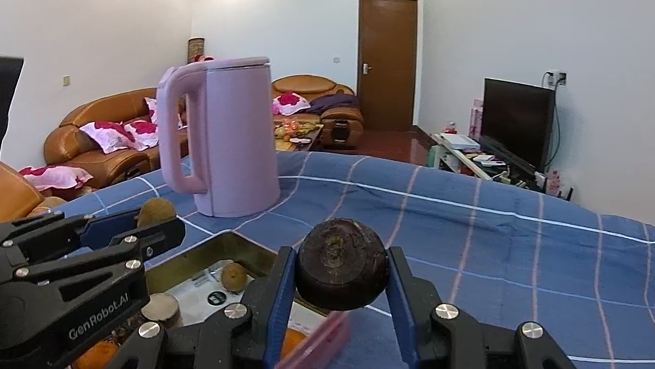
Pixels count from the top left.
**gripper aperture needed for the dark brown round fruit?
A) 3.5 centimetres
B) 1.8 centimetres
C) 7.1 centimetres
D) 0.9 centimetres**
A

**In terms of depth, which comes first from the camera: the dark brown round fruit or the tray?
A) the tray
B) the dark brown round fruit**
B

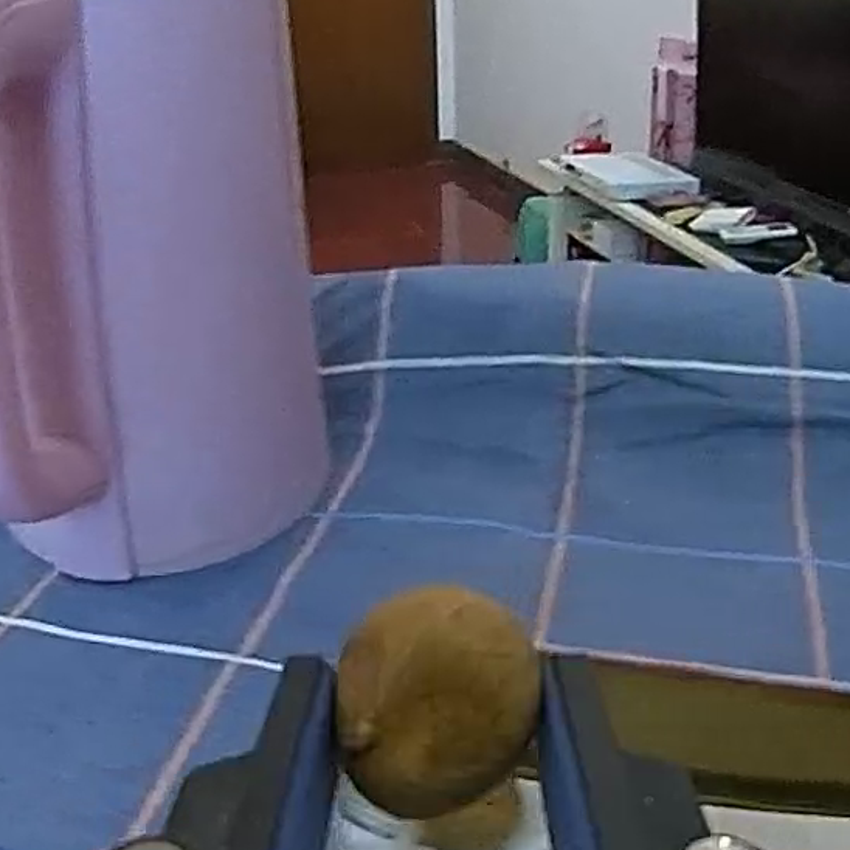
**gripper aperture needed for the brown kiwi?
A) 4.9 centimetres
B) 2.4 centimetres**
B

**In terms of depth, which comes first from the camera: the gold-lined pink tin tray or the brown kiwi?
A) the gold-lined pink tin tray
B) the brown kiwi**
B

